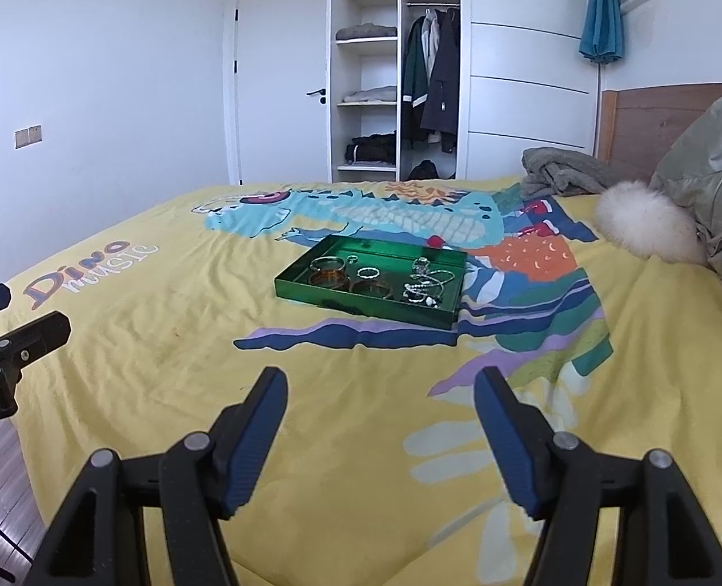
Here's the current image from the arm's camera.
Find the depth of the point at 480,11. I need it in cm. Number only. 123.2
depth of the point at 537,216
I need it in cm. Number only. 81.1
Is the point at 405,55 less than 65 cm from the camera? No.
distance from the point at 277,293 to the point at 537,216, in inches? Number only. 26.3
